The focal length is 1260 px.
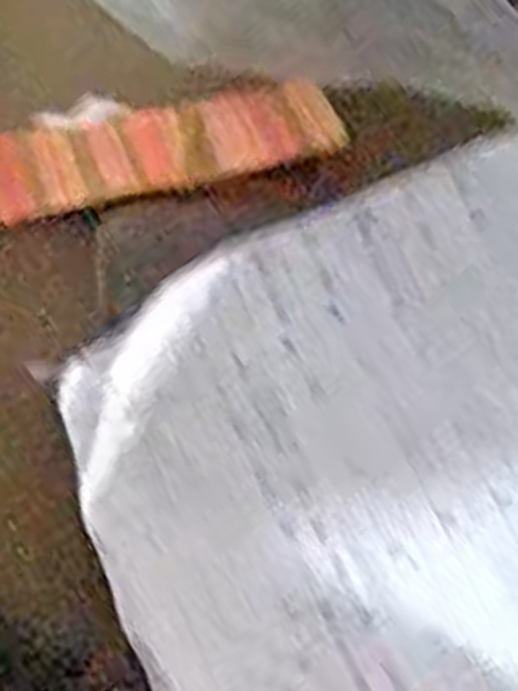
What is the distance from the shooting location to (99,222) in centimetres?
39.4

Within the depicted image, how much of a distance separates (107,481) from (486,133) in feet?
0.488

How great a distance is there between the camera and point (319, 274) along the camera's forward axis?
0.364 meters

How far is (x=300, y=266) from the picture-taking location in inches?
14.31

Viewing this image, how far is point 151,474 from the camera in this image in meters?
0.343

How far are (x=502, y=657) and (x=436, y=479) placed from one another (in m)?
0.046

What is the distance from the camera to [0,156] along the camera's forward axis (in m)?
0.399

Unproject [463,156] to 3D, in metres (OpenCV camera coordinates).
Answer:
(0.060, -0.056, 0.372)

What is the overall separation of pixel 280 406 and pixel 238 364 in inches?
0.64

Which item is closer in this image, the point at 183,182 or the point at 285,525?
the point at 285,525

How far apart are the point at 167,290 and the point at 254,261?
0.026 m

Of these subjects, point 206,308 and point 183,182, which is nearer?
point 206,308

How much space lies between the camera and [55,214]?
15.56 inches

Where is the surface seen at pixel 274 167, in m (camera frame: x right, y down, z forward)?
(0.005, -0.057, 0.400)

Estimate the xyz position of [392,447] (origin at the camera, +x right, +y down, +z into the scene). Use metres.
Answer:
(0.036, 0.027, 0.354)

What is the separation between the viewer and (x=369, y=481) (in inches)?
13.76

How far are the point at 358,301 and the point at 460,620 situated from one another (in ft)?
0.289

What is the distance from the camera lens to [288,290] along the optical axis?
362mm

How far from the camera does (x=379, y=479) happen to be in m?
0.350

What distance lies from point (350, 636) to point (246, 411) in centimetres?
6.3

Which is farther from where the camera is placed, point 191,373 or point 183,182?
point 183,182
